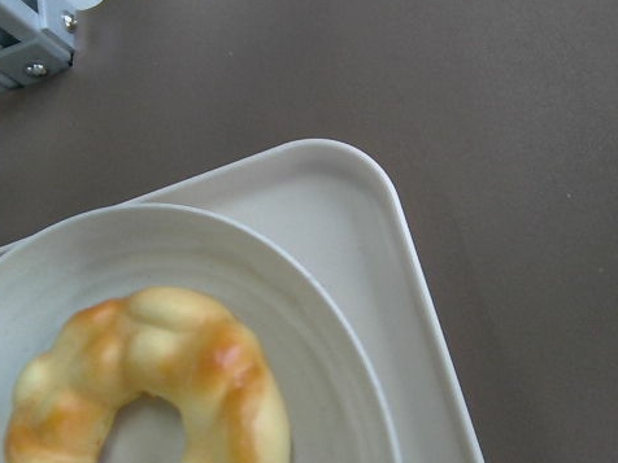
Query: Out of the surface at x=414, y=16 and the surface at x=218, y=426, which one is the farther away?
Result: The surface at x=414, y=16.
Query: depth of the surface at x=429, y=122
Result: ~22.8 cm.
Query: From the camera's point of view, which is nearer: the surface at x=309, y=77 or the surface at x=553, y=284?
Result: The surface at x=553, y=284.
